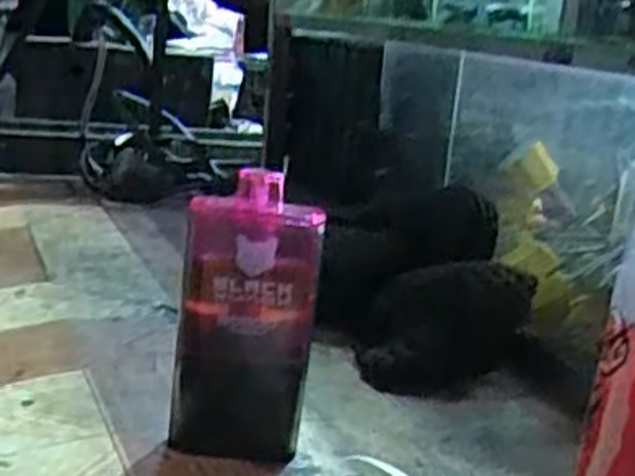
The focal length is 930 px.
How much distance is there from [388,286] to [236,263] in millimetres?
156

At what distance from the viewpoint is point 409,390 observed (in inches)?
16.12

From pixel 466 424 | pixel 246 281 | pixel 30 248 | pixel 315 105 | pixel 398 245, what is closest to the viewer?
pixel 246 281

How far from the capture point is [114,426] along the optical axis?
1.145 feet

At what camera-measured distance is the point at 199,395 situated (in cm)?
33.6

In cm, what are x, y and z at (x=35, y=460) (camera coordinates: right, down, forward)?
(-10.1, 7.9, 32.3)

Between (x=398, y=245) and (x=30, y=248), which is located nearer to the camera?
(x=398, y=245)

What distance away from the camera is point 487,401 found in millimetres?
406

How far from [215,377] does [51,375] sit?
96mm

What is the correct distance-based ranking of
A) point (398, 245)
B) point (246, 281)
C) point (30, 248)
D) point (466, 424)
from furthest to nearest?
point (30, 248)
point (398, 245)
point (466, 424)
point (246, 281)

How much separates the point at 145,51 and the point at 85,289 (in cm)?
37.5

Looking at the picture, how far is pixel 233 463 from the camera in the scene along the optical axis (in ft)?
1.07

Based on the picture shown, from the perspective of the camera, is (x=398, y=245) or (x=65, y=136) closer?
(x=398, y=245)

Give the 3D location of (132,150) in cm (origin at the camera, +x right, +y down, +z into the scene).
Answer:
(-16.0, -7.5, 80.5)

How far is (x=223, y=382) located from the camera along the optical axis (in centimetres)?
33.5

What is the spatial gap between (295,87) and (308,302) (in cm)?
53.6

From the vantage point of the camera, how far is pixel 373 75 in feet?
2.20

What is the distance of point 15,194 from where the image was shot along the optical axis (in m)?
0.72

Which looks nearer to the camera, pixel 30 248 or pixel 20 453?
pixel 20 453

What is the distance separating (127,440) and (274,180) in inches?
4.36

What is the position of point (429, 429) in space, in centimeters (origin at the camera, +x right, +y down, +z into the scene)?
(4.5, 7.8, 38.0)

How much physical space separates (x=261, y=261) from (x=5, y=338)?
17.8 centimetres

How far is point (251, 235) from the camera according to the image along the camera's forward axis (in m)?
0.31
